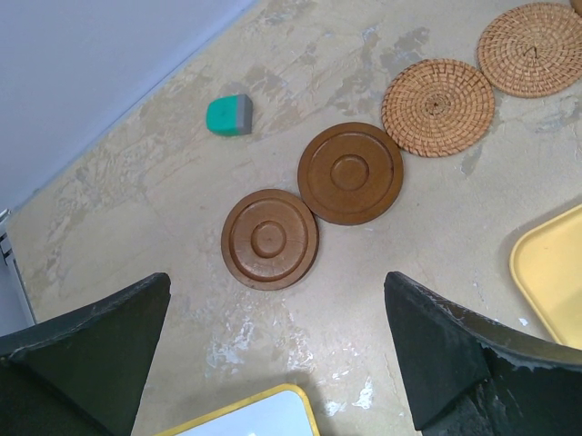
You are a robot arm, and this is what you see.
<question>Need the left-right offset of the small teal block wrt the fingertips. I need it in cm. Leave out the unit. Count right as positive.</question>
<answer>-6.6</answer>
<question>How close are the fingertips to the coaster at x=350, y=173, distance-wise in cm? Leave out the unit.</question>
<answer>24.2</answer>
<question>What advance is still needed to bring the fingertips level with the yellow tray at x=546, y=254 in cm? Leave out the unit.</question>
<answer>10.1</answer>
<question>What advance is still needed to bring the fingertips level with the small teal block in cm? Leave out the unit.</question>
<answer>28.4</answer>
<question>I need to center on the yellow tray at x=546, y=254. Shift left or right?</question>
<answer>right</answer>
